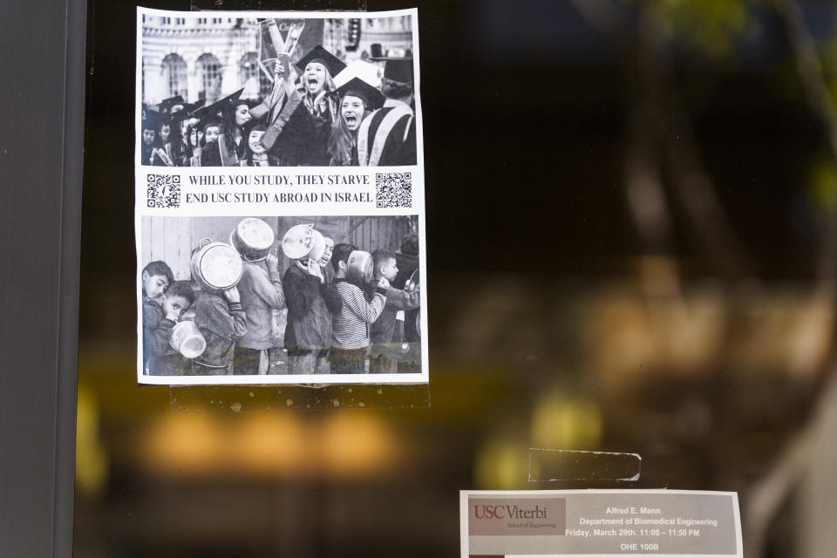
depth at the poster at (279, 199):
953 millimetres.
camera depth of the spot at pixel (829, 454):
974 millimetres.
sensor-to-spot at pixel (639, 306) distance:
969 millimetres.
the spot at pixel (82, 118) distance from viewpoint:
959 millimetres.
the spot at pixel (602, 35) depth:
986 millimetres.
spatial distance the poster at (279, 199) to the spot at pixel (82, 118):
160 millimetres.
